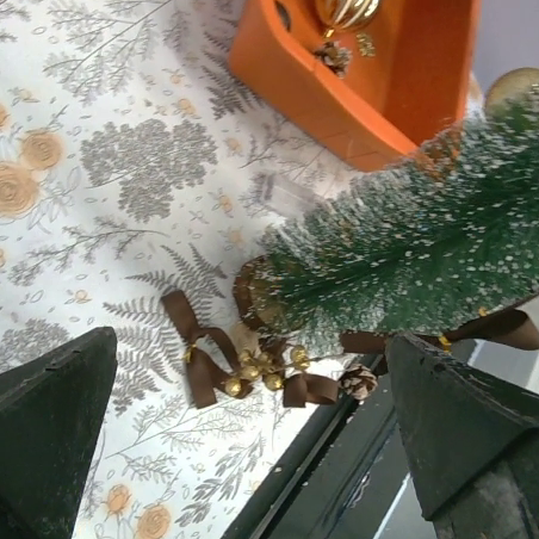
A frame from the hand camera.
**Question:** To bring the tree over to the pine cone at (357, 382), does the robot need to move it down or up in the image?
a: up b: down
**Answer:** b

**Question:** which direction in depth does the pine cone travel to get to the tree: farther from the camera or closer to it?
a: closer b: farther
**Answer:** a

**Question:** From this view, does the pine cone appear narrower than 3 inches?
a: Yes b: No
**Answer:** a

**Question:** Determine whether the tree must move left or right to become horizontally centred in the image.
a: left b: right
**Answer:** a

**Question:** Does the pine cone have to shift right or left so it's in the horizontal middle of the photo?
a: right b: left
**Answer:** b

